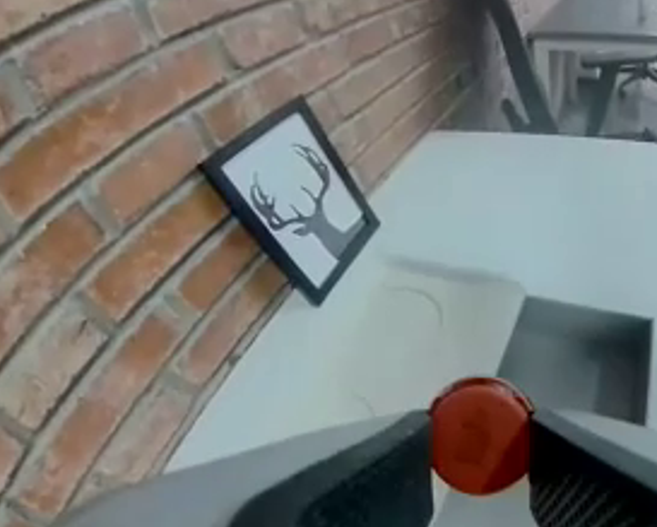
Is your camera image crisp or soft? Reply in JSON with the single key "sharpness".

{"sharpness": "soft"}

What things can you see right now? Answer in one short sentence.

I can see a framed deer picture, a brick wall, a white table, a grey open box, a round red object in my gripper, and some furniture in the background.

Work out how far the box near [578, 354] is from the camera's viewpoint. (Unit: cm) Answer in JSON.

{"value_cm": 26}

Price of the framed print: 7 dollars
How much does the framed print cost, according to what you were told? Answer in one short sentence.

The framed print costs 7 dollars.

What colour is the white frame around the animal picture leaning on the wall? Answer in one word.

Black

